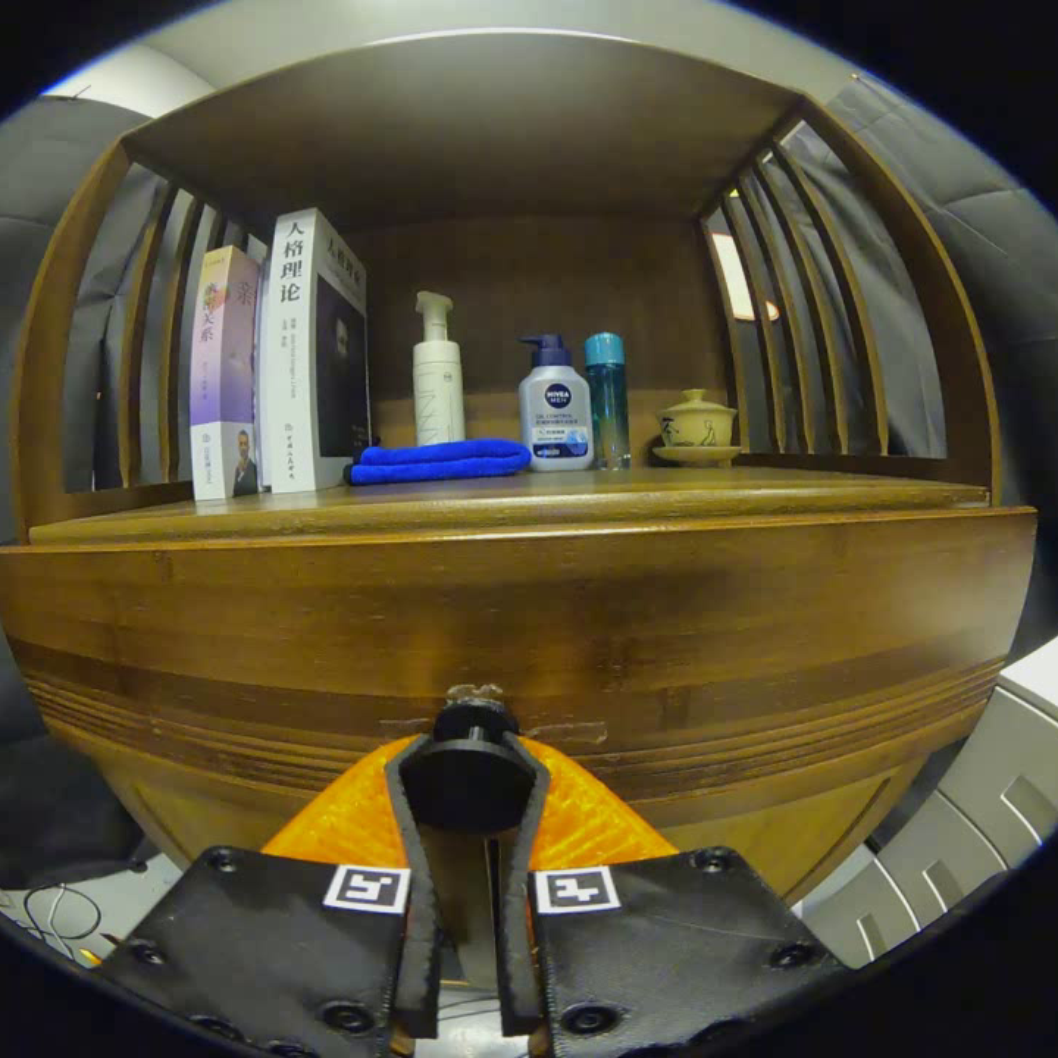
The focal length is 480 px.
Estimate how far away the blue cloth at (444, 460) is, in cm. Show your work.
Physical size ≈ 13.4 cm
Endpoints: (351, 467), (530, 455)
Apparent size = √((530 - 351)² + (467 - 455)²) = 179 px
Depth = focal length × physical size / apparent size = 480 × 13.4 / 179 = 35.9 cm
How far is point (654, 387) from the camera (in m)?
0.477
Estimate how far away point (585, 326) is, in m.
0.473
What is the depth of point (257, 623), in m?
0.172
